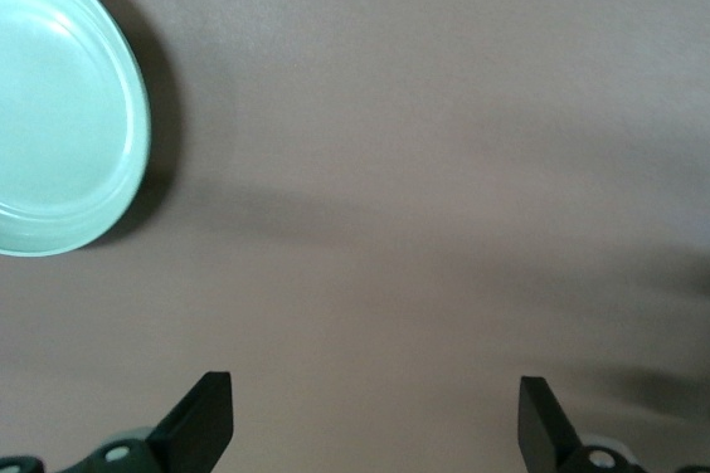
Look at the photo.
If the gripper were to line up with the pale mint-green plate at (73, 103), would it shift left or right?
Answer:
left
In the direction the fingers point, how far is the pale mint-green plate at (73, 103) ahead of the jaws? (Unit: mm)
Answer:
approximately 158 millimeters
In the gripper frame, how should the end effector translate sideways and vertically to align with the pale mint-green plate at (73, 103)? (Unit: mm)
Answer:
left: 205 millimeters, up: 123 millimeters
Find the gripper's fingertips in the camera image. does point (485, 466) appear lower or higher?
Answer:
lower
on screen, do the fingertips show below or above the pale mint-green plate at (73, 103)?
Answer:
below
